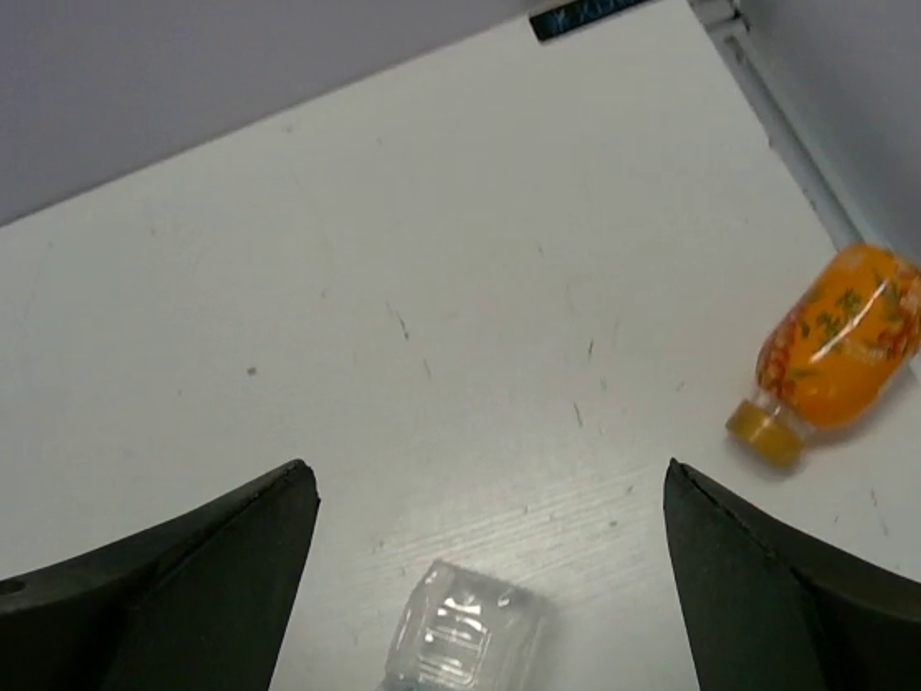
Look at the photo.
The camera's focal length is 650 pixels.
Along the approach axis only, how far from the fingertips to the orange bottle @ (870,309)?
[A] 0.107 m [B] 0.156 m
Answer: B
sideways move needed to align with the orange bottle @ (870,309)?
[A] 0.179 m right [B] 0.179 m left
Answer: A
